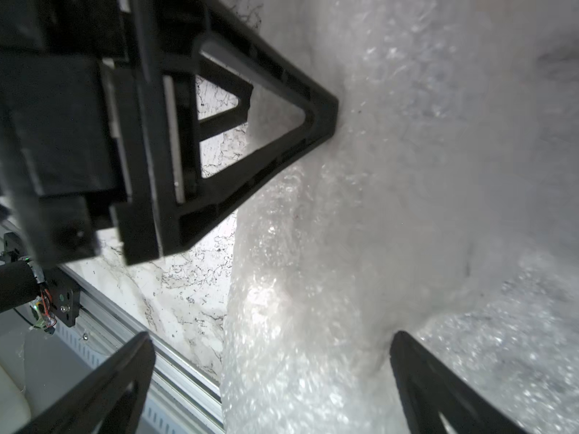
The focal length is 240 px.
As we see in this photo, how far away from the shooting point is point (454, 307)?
0.172 m

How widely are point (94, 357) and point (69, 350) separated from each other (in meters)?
0.066

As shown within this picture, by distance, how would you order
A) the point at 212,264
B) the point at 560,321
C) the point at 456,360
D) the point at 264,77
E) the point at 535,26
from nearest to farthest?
the point at 264,77, the point at 535,26, the point at 560,321, the point at 456,360, the point at 212,264

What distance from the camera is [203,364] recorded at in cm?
26.6

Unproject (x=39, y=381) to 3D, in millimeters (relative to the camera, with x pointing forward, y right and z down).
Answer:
(440, -483, 296)

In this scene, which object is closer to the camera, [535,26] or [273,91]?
[273,91]

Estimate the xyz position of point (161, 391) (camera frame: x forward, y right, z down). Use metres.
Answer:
(0.295, -0.160, 0.202)

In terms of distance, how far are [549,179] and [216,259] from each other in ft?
0.790

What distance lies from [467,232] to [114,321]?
0.405 m

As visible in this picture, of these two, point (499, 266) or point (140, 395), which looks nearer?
point (140, 395)

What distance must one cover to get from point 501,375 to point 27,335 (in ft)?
2.290

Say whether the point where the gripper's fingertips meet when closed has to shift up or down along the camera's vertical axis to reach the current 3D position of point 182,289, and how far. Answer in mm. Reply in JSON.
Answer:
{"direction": "down", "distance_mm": 25}

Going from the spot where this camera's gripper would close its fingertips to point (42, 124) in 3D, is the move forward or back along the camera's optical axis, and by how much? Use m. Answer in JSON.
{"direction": "back", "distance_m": 0.048}

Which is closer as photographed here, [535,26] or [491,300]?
[535,26]

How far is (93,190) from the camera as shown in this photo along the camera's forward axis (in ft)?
0.198

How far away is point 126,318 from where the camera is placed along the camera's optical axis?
0.309m

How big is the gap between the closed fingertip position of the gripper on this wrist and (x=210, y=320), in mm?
183

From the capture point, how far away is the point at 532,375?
0.164 metres

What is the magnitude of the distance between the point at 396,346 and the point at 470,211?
0.347 ft

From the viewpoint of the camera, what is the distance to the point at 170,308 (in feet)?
0.895

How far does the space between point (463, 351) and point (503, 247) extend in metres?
0.070

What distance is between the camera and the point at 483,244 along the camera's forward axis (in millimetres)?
160

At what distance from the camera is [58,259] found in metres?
0.057

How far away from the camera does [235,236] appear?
223 mm

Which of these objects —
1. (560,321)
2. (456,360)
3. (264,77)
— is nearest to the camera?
(264,77)

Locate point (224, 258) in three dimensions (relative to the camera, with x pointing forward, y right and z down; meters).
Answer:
(0.232, -0.064, 0.037)

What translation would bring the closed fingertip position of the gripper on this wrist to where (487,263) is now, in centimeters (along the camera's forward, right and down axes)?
(6.5, 12.9, -2.1)
